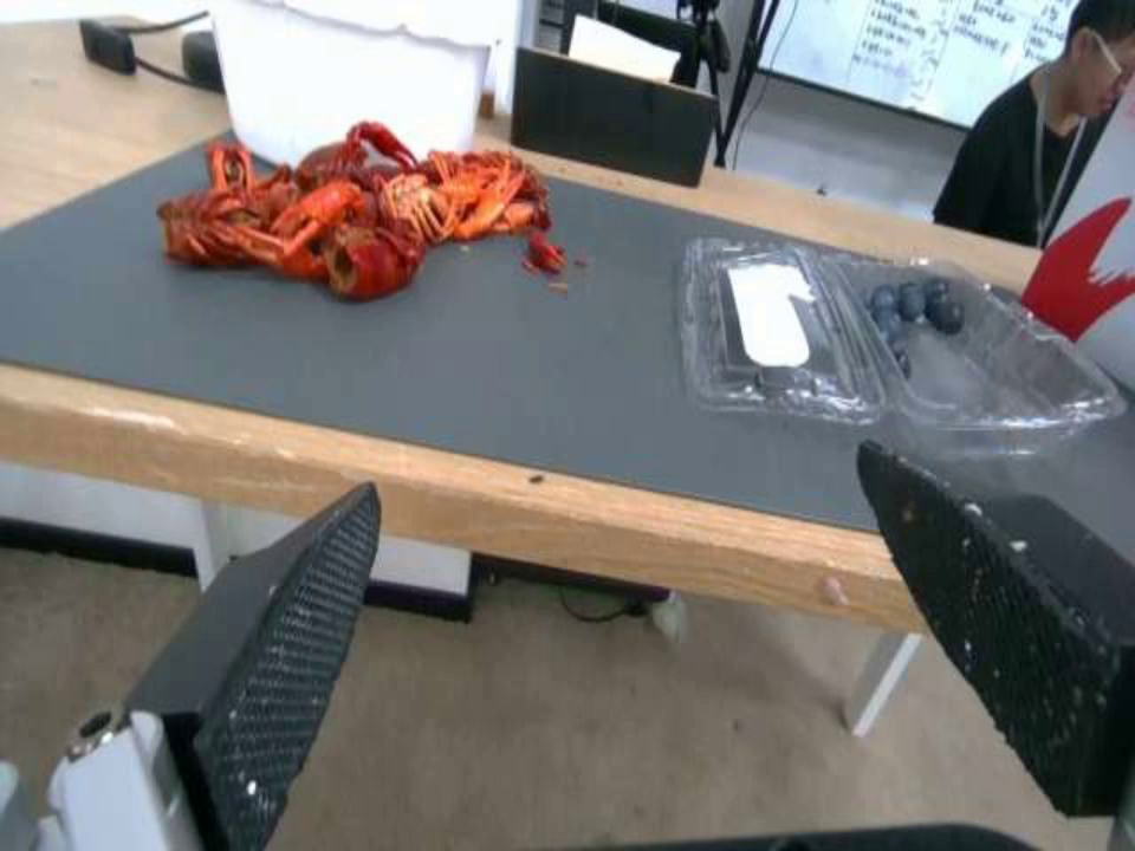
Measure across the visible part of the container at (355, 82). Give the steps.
Actual size ≈ 18.5 cm
Edge pixels: (225, 82), (481, 82)
Apparent size = 481 − 225 = 256 px
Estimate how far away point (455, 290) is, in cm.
33.6
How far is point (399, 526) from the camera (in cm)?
22.1
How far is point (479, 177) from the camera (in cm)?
42.2
